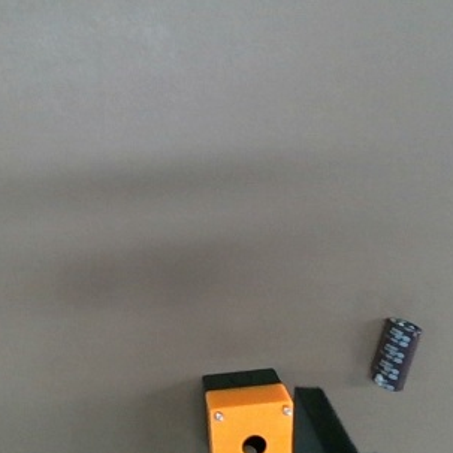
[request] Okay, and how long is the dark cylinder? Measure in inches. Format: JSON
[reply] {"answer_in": 2.7}
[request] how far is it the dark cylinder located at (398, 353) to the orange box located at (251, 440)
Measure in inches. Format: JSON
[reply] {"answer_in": 6.2}
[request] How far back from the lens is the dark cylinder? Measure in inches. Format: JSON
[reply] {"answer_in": 21.0}
